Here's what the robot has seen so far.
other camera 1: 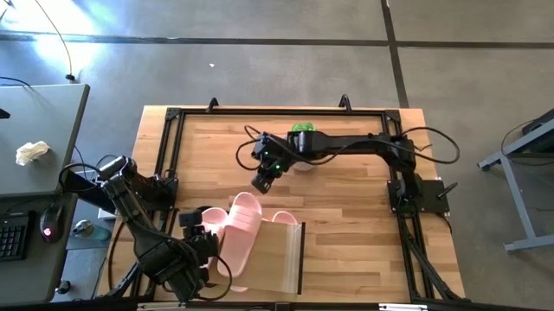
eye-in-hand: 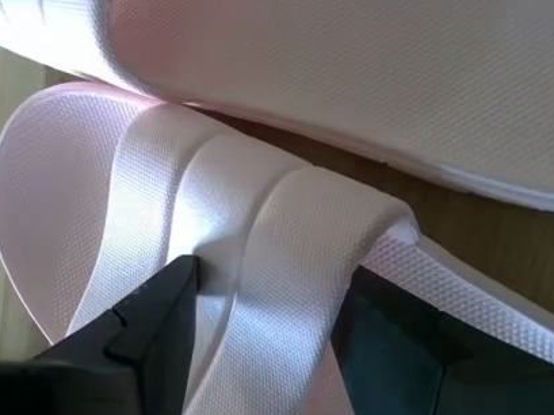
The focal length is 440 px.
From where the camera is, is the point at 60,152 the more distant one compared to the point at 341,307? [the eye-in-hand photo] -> Yes.
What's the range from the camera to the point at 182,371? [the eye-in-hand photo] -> Approx. 3.3 inches.
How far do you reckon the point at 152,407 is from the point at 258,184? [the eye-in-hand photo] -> Approx. 2.1 inches.
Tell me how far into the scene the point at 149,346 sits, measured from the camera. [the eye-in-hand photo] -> Approx. 2.4 inches.
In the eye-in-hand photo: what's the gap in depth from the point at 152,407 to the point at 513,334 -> Approx. 1.4 inches.
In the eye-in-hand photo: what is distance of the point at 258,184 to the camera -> Approx. 3.9 inches.
